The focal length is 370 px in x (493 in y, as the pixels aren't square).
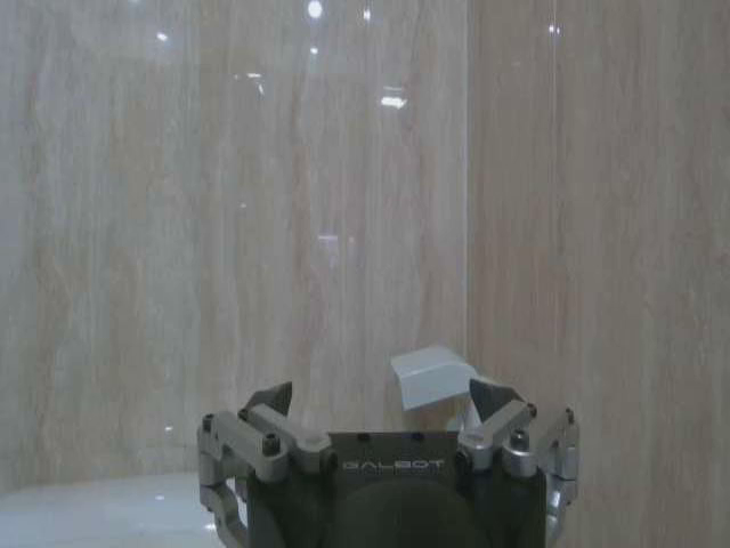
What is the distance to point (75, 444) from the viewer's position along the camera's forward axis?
534mm

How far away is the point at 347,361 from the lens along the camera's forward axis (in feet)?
1.907

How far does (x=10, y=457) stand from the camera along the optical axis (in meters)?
0.523

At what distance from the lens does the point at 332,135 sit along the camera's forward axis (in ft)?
1.979

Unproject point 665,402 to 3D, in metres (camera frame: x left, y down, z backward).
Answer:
(-0.216, 0.069, -0.270)

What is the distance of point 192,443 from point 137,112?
0.393 m

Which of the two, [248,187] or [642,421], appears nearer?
[642,421]

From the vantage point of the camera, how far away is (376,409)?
1.905 feet

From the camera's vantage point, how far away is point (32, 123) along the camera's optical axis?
55.8cm

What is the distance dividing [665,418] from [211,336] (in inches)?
21.51

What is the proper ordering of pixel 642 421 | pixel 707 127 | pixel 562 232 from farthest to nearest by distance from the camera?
1. pixel 562 232
2. pixel 642 421
3. pixel 707 127

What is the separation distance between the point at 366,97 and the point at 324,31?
10.9cm

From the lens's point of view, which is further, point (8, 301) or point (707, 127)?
point (8, 301)

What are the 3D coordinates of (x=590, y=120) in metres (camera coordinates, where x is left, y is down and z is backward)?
(-0.208, -0.112, -0.351)

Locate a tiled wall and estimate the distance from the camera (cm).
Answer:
(228, 227), 57.7 cm

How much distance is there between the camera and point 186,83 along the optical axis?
1.919 feet

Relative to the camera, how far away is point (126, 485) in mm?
513

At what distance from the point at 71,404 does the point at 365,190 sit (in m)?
0.503
